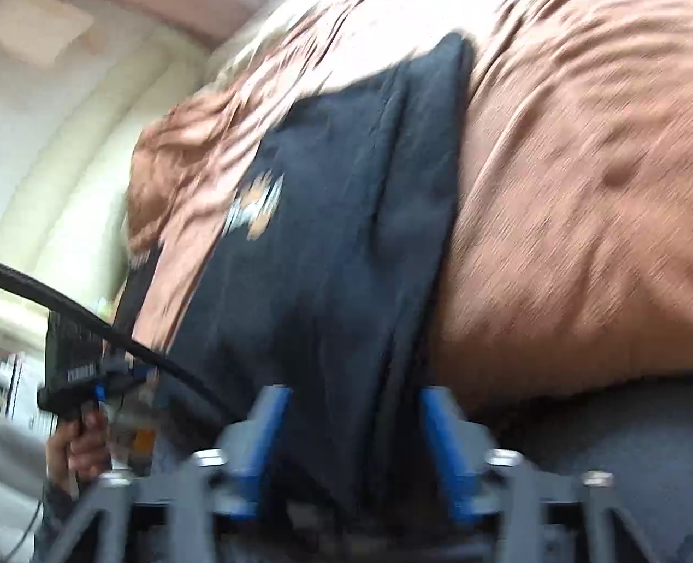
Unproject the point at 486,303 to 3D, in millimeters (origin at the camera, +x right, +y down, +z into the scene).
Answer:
(53, 8, 123)

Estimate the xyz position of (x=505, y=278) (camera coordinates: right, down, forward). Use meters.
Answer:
(0.060, -0.002, 0.120)

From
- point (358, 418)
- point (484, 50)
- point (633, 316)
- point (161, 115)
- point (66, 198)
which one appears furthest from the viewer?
point (161, 115)

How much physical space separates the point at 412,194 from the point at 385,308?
0.208ft

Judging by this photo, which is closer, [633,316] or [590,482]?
[590,482]

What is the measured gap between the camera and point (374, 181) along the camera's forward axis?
0.189m

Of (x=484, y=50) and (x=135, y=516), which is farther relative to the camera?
(x=484, y=50)

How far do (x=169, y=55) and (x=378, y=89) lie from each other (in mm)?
1864

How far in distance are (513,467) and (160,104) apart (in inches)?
78.63

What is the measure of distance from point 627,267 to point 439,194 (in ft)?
0.314

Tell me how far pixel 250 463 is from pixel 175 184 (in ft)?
3.381

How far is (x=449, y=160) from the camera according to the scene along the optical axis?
0.166 m

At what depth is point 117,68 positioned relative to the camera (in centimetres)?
129.2

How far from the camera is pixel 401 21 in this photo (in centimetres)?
39.5

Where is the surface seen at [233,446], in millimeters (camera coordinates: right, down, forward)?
(-29, 42, 79)

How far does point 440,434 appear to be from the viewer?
8.3 cm

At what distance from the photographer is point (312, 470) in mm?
146

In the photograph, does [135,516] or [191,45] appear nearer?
[135,516]

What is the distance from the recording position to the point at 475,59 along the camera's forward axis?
213mm

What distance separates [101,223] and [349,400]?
145.3 cm

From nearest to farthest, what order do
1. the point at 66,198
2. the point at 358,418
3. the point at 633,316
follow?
the point at 633,316
the point at 358,418
the point at 66,198

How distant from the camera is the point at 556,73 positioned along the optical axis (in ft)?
0.473

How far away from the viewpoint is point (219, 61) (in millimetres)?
1445
